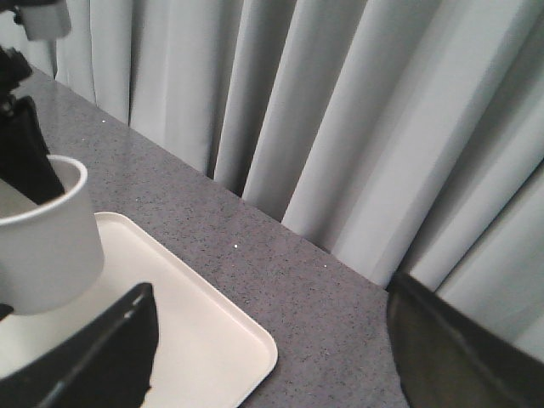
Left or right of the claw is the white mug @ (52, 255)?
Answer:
left
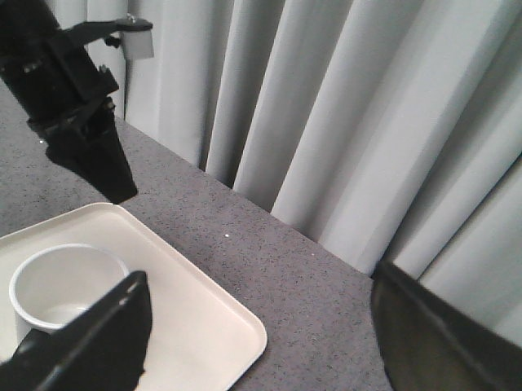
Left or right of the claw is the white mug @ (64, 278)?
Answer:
left
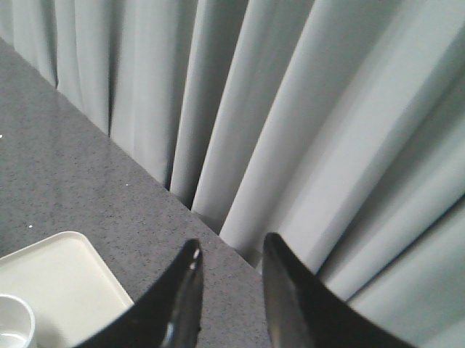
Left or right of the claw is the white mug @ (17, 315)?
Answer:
left
